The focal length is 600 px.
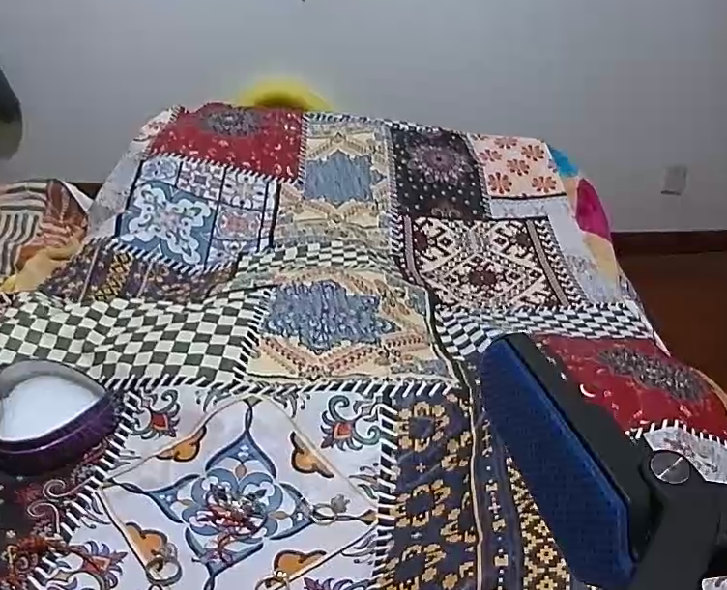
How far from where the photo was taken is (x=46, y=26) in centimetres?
148.4

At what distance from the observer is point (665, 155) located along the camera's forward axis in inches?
66.37

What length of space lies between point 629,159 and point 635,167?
0.036m

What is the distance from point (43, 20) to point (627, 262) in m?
2.002

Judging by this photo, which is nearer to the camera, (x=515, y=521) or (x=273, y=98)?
(x=515, y=521)

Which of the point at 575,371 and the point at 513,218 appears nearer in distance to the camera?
the point at 575,371

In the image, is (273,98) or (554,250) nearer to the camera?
(554,250)

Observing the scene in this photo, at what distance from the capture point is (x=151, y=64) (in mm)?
1561

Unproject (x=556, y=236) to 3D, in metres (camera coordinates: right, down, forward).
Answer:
(0.279, -0.073, 0.829)

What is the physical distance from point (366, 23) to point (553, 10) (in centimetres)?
53.5

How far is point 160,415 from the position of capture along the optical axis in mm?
432

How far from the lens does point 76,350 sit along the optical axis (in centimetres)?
48.7

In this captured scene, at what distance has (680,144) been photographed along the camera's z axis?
5.458 feet

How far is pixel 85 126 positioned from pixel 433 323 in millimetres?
1496

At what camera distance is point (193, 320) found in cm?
51.6

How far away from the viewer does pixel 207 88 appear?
1605 mm

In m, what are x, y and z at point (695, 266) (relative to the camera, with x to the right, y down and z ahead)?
(1.136, -0.033, 1.807)
